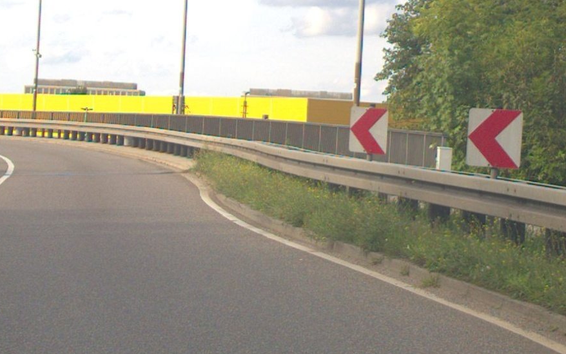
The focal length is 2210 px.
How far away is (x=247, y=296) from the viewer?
1681 centimetres

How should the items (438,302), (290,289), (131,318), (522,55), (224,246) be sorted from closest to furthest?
(131,318) → (438,302) → (290,289) → (224,246) → (522,55)

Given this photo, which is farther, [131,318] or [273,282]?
[273,282]

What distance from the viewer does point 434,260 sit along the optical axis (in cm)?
1888

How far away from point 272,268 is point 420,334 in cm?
542

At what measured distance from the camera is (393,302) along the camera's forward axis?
1653cm

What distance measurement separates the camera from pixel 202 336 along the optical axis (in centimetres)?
1392

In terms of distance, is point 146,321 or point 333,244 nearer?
point 146,321

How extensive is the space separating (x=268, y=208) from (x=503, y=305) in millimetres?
11922

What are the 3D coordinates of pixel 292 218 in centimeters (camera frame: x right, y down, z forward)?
(12, 48, 2574)

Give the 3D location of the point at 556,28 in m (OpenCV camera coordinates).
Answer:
(4.45, -2.41, 36.25)

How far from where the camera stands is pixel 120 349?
1329 cm

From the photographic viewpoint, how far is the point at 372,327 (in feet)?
48.5

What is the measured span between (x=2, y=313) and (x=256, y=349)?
105 inches

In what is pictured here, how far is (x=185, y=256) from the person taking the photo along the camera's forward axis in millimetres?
20989

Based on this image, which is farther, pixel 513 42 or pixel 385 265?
pixel 513 42

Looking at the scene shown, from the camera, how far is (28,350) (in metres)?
13.0

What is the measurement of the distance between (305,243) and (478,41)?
14105 mm

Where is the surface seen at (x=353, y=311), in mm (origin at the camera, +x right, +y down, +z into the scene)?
(503, 957, 15857)

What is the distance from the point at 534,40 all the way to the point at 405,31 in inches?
590

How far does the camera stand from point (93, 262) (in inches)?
793

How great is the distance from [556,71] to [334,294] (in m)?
19.5

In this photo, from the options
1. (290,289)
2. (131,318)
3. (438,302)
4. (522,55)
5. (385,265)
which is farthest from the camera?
(522,55)
